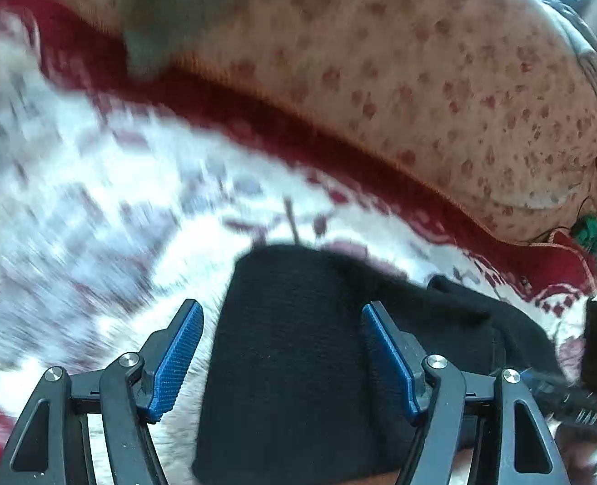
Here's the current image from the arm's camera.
How far does the camera sit from pixel column 205, row 382? Round it.
5 inches.
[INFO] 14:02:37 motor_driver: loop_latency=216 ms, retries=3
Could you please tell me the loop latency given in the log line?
It is 216 ms.
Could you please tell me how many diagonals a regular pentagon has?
A regular pentagon has five diagonals.
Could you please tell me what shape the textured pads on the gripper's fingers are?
The pads are elongated, roughly rectangular strips.
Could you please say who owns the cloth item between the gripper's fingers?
Sorry, the photo can't tell me that.
Give me the depth of the floral quilt at column 444, row 77. Round it.
13 inches.
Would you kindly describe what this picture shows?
A gripper with blue-padded fingers is over a piece of black cloth lying on floral-patterned bedding with a dark red border, with a pinkish spotted fabric behind it.
Is pixel column 373, row 340 out past 3 inches from the camera? Yes or no?
Yes.
Distance of pixel column 173, row 252 from camera < 4.6 inches? Yes or no?
No.
